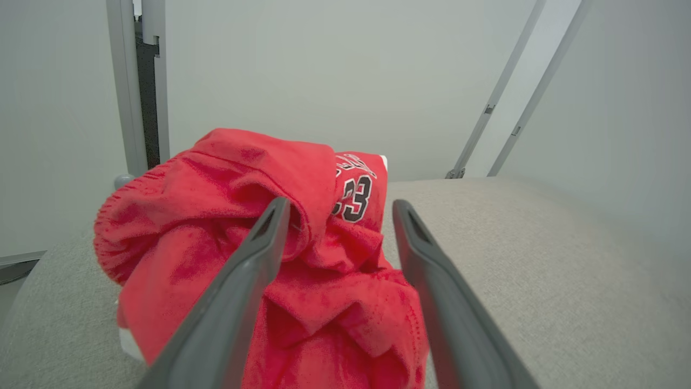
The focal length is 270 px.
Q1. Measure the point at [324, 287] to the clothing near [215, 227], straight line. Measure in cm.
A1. Roughly 6.1 cm

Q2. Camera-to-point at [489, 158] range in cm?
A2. Roughly 107.8 cm

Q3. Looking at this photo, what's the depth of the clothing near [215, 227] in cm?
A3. Roughly 13.0 cm

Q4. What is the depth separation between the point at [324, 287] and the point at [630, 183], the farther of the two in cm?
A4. Roughly 50.6 cm

